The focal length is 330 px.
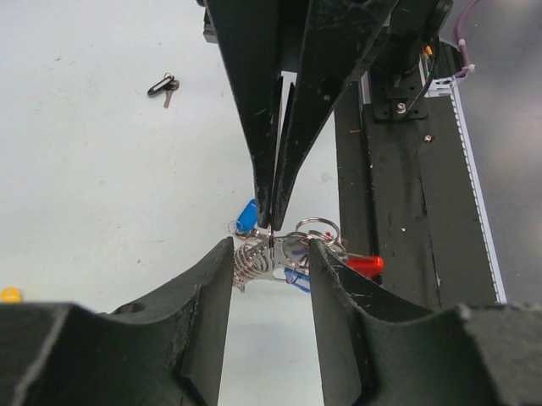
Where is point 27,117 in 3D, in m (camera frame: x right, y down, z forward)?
(-0.390, -0.139, 0.519)

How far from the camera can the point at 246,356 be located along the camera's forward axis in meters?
0.35

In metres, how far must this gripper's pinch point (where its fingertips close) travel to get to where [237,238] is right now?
0.26

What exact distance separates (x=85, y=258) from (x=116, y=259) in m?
0.04

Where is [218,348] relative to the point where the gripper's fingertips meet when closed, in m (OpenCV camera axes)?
(-0.017, 0.030, -0.039)

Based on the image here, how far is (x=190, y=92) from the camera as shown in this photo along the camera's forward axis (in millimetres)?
503

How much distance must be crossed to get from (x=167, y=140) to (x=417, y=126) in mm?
346

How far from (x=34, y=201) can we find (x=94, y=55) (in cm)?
27.3

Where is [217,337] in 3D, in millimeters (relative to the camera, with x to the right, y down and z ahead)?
(-18, 43, 107)

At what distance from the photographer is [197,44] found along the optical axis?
1.784 ft

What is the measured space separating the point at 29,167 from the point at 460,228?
0.59 metres

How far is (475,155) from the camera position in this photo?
41.6 cm

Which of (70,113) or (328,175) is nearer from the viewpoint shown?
(328,175)

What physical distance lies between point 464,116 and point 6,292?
0.62 metres

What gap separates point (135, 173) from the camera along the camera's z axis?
45.7 cm

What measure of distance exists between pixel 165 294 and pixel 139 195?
0.39 meters

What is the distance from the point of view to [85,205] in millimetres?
445

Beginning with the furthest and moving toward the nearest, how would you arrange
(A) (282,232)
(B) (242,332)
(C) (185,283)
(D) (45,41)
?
(D) (45,41) > (A) (282,232) > (B) (242,332) > (C) (185,283)

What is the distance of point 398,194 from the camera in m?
0.41

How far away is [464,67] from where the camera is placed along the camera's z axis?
0.46 m

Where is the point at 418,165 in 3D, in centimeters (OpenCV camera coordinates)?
(18.3, -5.1, 41.6)

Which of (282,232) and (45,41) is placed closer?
(282,232)

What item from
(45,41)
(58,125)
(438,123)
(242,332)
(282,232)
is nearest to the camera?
(242,332)

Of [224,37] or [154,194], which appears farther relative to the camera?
[154,194]

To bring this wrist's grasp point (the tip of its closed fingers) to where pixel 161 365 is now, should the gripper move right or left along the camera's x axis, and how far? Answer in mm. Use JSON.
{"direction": "left", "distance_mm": 18}

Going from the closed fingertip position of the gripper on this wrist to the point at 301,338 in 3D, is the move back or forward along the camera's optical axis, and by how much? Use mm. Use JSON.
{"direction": "forward", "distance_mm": 205}

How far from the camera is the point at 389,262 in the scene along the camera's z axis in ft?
1.23
